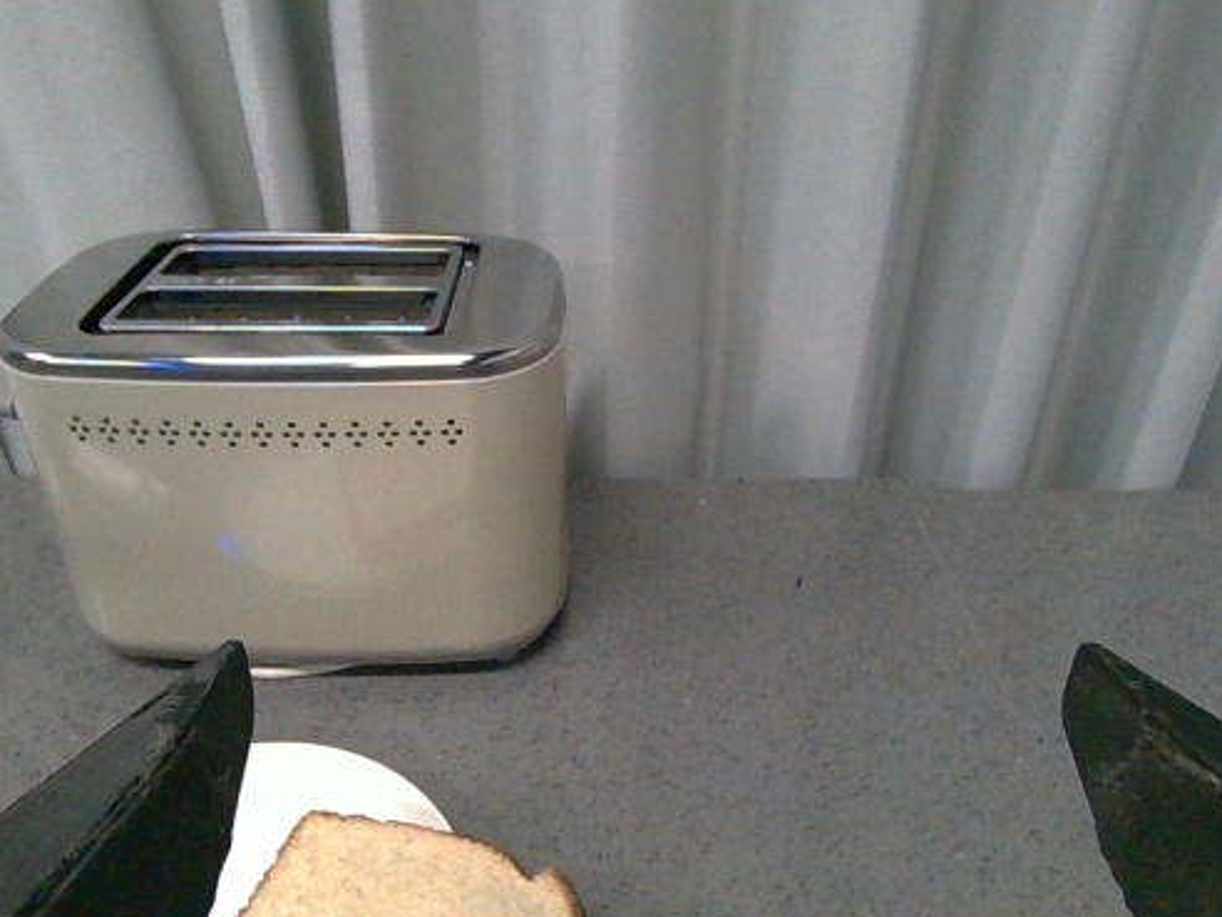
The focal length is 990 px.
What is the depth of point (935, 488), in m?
0.656
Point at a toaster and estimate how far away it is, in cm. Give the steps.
Position in the image: (294, 433)
Edge pixels: (31, 449), (565, 449)
Size in pixels = 565 - 31 = 534 px
Actual size ≈ 23.8 cm
Distance = focal length * actual size / size in pixels = 990 * 23.8 / 534 = 44.1 cm
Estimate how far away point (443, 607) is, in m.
0.474
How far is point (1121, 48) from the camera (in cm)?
52.2
